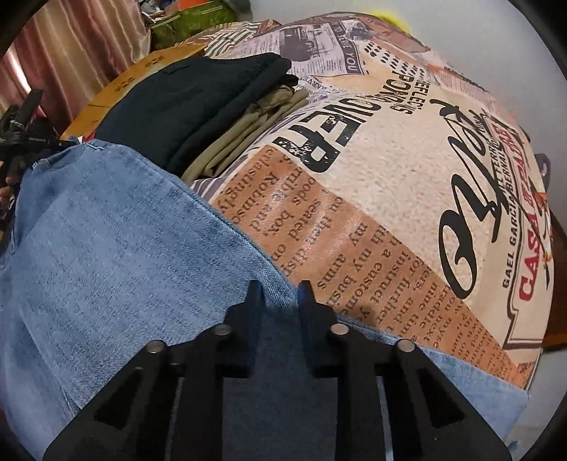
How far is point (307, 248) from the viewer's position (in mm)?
133

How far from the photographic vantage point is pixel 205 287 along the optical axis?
111 millimetres

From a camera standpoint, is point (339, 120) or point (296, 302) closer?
point (296, 302)

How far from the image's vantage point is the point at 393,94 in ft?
0.814

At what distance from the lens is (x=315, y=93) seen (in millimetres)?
254

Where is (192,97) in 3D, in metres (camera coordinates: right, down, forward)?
(-0.093, -0.151, 0.194)

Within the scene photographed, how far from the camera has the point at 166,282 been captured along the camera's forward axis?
0.364 ft

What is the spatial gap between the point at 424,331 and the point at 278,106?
24.0 centimetres

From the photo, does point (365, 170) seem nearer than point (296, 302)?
No

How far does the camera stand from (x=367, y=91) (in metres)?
0.260

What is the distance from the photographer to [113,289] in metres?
0.101

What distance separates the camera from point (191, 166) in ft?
0.524

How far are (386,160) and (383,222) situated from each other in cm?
5.0

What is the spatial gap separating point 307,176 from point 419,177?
89 millimetres

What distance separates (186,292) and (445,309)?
6.67 inches

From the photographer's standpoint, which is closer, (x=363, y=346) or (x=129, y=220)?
(x=363, y=346)

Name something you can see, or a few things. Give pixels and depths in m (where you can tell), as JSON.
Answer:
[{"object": "green bin", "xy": [198, 17]}, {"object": "blue jeans", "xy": [106, 255], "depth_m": 0.110}, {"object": "printed blanket", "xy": [407, 184], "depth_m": 0.137}, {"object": "folded black garment", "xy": [198, 95], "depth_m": 0.192}]

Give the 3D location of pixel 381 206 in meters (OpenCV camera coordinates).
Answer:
(0.071, -0.019, 0.136)
